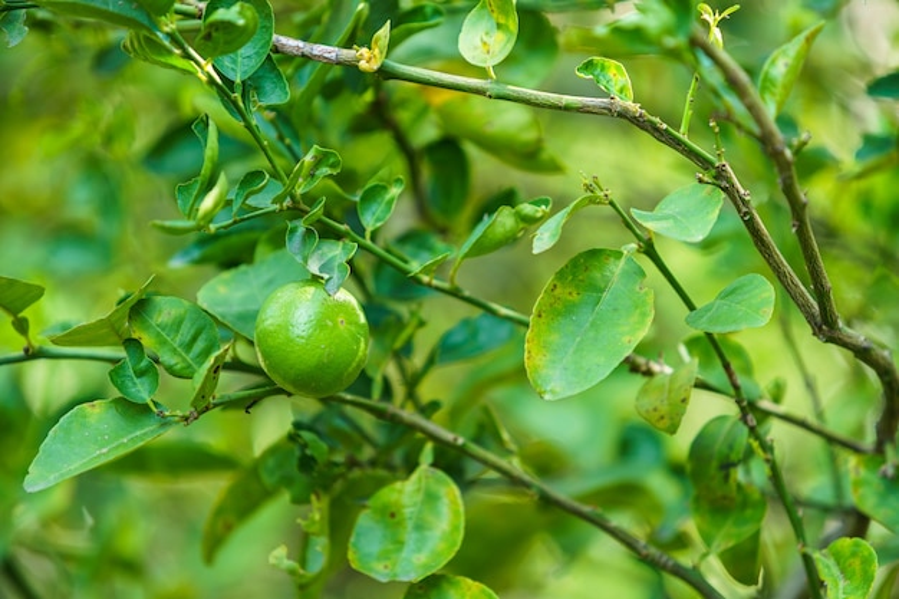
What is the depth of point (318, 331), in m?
1.396
